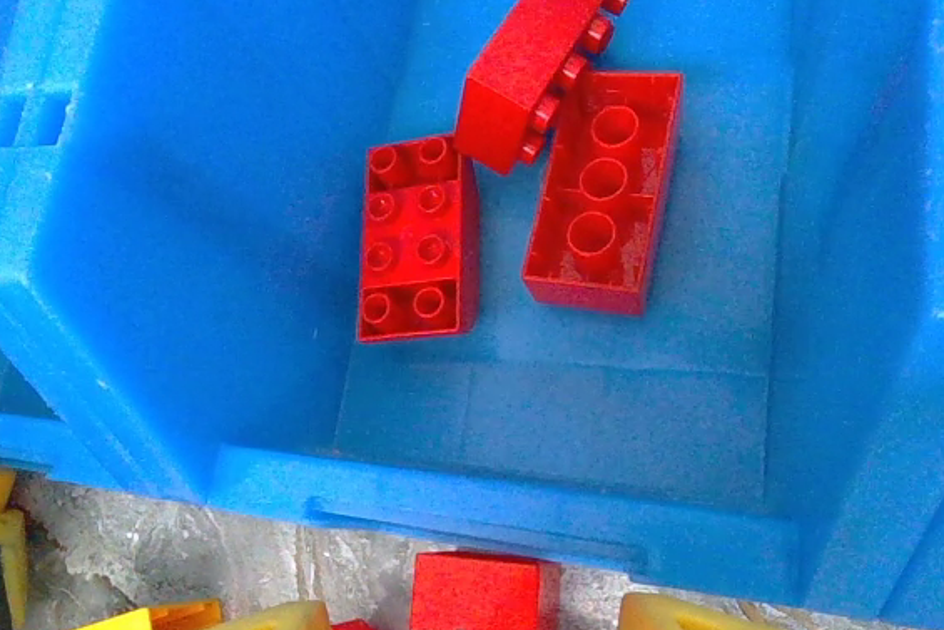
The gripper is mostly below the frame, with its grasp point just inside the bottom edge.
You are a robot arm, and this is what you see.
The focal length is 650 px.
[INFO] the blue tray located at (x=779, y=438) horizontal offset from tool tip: Right: 3 inches.
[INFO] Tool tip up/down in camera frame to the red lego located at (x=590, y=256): Up.
